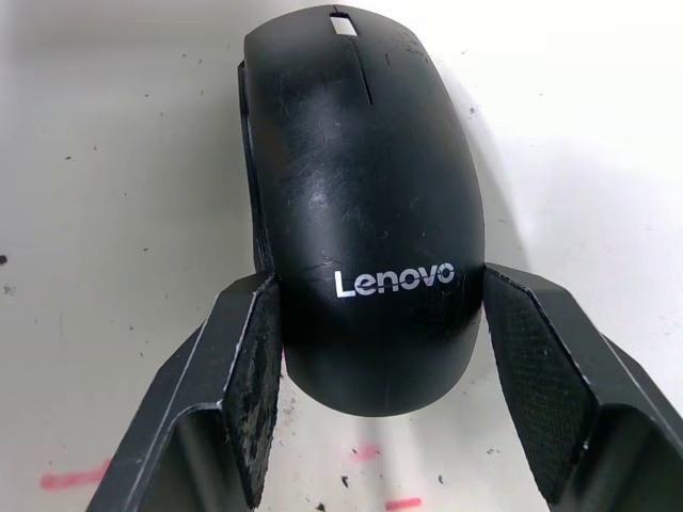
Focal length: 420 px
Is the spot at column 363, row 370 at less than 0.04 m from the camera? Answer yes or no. no
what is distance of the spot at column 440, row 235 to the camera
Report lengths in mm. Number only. 89
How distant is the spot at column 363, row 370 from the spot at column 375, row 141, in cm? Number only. 4.9
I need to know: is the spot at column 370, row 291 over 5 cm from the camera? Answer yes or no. yes
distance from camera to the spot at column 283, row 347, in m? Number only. 0.095
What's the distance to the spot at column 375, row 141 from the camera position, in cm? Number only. 9.3
